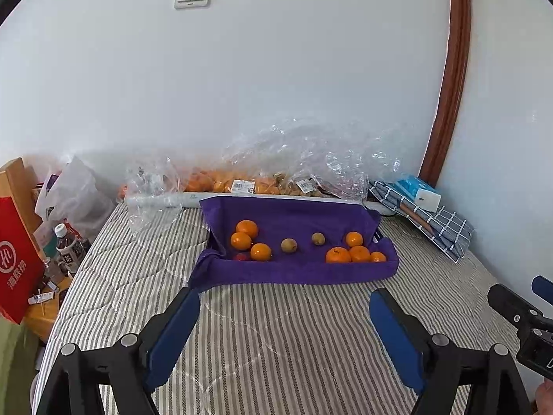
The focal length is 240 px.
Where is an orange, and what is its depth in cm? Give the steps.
Position in the image: (337, 254)
Edges: (325, 254), (350, 254)
Span in pixels = 350 - 325 = 25 px
Physical span ≈ 4.0 cm
Depth = focal length × physical span / span in pixels = 240 × 4.0 / 25 = 38.4 cm
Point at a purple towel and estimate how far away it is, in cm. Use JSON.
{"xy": [280, 219], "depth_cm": 51.3}
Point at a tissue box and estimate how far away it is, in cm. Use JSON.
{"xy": [415, 189], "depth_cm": 58.7}
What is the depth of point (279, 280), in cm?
36.5
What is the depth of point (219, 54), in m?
0.475
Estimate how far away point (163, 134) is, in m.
0.561
